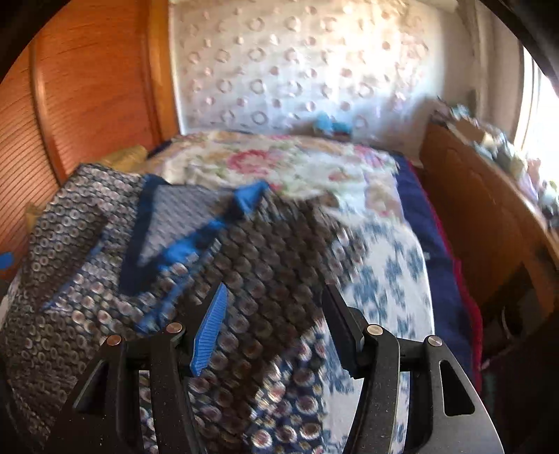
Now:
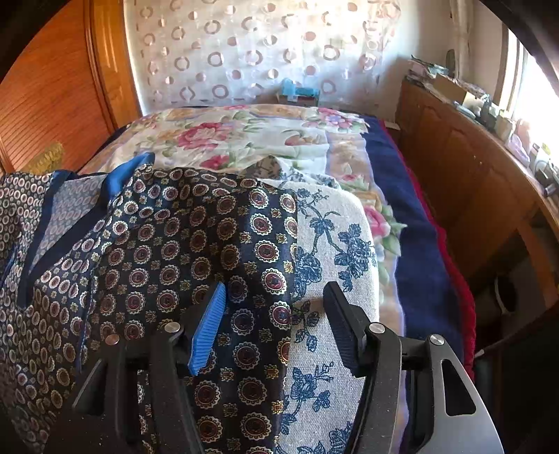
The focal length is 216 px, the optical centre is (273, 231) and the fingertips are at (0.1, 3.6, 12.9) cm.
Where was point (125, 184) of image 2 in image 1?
[257, 203]
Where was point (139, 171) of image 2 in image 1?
[268, 195]
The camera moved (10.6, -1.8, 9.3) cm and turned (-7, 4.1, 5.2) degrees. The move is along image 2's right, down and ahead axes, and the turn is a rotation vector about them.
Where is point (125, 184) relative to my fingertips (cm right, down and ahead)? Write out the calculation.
In image 1: (257, 203)
Lens distortion: too large to triangulate
Depth by eye ≈ 17.5 cm
Right of the camera ≈ -14.9 cm
Down from the camera ≈ -4.7 cm
From the fingertips = (right, down, depth) - fingertips = (-14.9, -4.7, 17.5) - (0.1, 3.6, 12.9) = (-15.0, -8.3, 4.6) cm
Between the fingers? no
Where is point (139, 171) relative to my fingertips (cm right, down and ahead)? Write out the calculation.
In image 1: (268, 195)
Lens distortion: too large to triangulate
Depth by eye ≈ 18.1 cm
Right of the camera ≈ -13.5 cm
Down from the camera ≈ -6.0 cm
From the fingertips = (right, down, depth) - fingertips = (-13.5, -6.0, 18.1) - (0.1, 3.6, 12.9) = (-13.6, -9.6, 5.2) cm
Between the fingers? no
